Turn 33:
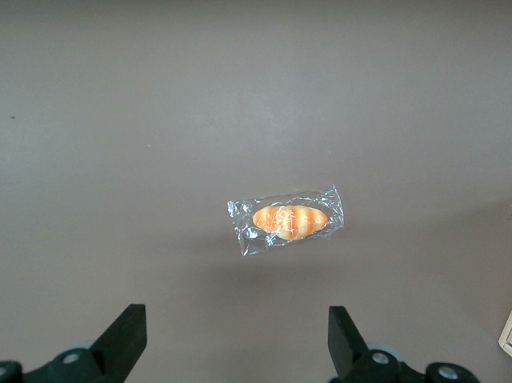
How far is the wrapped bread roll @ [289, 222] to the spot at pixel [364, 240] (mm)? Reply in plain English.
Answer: Straight-line distance, the wrapped bread roll @ [289, 222] to the spot at pixel [364, 240]: 145 mm.
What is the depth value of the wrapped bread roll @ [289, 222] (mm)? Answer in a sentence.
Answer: Measured from the camera, the wrapped bread roll @ [289, 222] is 550 mm away.
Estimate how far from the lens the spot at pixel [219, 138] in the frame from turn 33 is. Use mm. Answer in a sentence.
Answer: The z-distance from the camera to the spot at pixel [219, 138] in the frame from turn 33 is 558 mm.
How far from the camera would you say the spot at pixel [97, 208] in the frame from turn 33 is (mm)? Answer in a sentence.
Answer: Relative to the camera, the spot at pixel [97, 208] in the frame from turn 33 sits at a depth of 578 mm.
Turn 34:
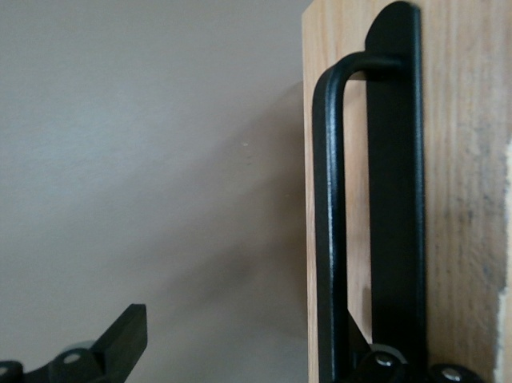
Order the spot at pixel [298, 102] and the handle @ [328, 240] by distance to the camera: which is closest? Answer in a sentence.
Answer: Measured from the camera, the closer of the spot at pixel [298, 102] and the handle @ [328, 240] is the handle @ [328, 240].
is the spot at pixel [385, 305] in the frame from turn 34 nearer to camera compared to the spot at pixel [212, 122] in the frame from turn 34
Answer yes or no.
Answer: Yes.
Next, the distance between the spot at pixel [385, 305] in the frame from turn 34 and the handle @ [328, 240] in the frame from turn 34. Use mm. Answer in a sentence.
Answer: The 3D distance between the spot at pixel [385, 305] in the frame from turn 34 and the handle @ [328, 240] in the frame from turn 34 comes to 46 mm.
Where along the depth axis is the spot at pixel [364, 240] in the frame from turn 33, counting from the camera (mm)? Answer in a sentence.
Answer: The photo places the spot at pixel [364, 240] in the frame from turn 33 at a depth of 569 mm.
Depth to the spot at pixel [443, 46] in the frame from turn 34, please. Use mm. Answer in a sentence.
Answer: The distance between the camera and the spot at pixel [443, 46] in the frame from turn 34 comes out to 100 mm.
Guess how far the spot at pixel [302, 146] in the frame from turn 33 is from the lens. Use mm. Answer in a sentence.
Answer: The spot at pixel [302, 146] in the frame from turn 33 has a depth from the camera of 555 mm.
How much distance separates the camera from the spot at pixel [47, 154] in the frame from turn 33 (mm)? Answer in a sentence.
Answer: The distance from the camera to the spot at pixel [47, 154] in the frame from turn 33 is 569 mm.
